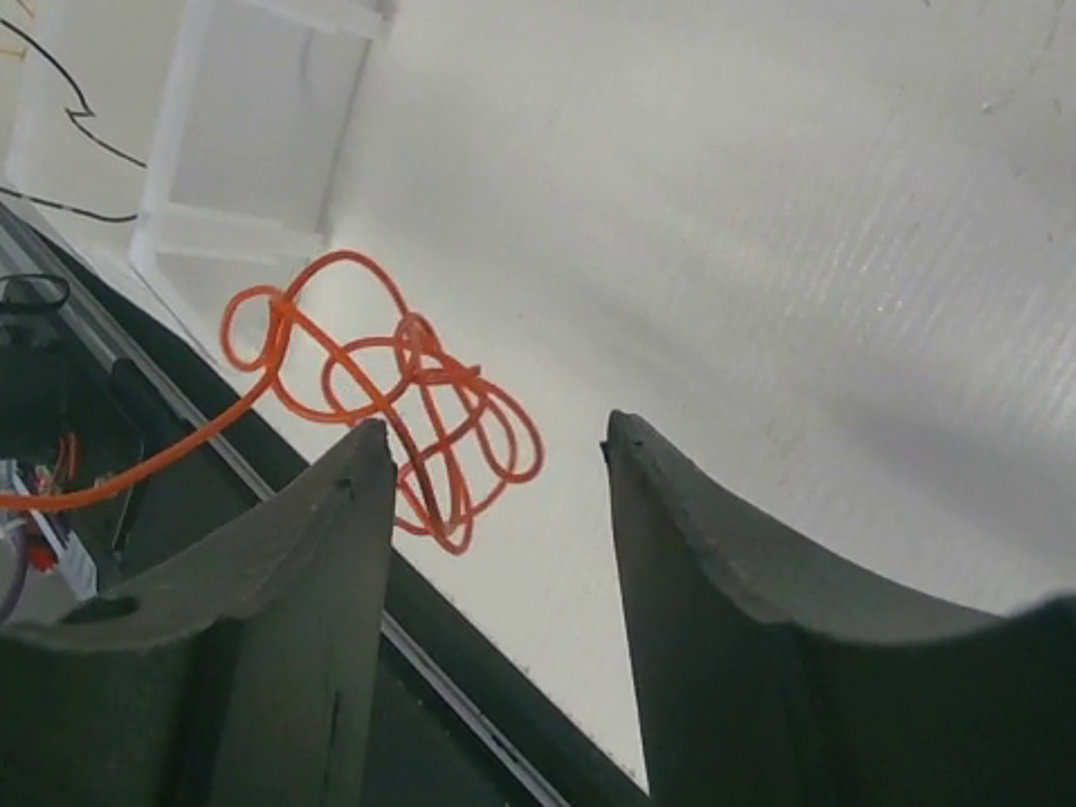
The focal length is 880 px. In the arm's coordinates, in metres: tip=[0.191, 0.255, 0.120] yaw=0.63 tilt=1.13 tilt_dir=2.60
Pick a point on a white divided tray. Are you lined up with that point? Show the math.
White divided tray: pixel (162, 127)
Going straight down, the gripper lands at: (770, 429)
Error right in the image: about -0.171 m
Error up in the image: about 0.101 m
Image right, in the arm's axes = (cos(yaw), sin(yaw)) = (cos(0.63), sin(0.63)) = (0.808, 0.589)
Image up, in the arm's axes = (-sin(yaw), cos(yaw)) = (-0.589, 0.808)
Move = error right * image right + error up * image up = -0.171 * (0.808, 0.589) + 0.101 * (-0.589, 0.808) = (-0.198, -0.019) m
Target = tip + move = (0.191, 0.255) + (-0.198, -0.019) = (-0.007, 0.236) m
Distance to move = sqrt((-0.198)^2 + (-0.019)^2) = 0.199 m
Lined up (within 0.02 m)? 0.199 >= 0.02, so no
